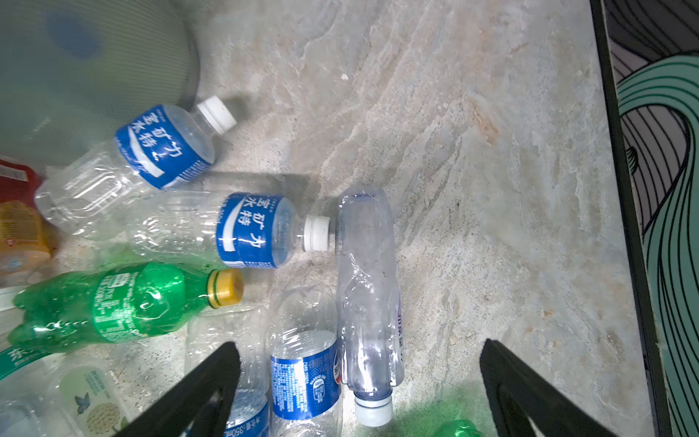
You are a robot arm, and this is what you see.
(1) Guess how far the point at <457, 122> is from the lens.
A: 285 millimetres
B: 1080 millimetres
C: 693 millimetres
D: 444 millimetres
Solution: A
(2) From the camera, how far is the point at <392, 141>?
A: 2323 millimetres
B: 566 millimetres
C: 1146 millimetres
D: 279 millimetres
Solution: D
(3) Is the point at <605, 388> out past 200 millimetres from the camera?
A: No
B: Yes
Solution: B
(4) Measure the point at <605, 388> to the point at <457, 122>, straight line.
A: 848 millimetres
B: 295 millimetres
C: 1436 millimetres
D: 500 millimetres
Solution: B
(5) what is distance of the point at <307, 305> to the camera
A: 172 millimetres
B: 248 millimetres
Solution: B
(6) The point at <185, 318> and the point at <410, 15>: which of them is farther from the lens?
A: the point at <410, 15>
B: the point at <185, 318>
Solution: A
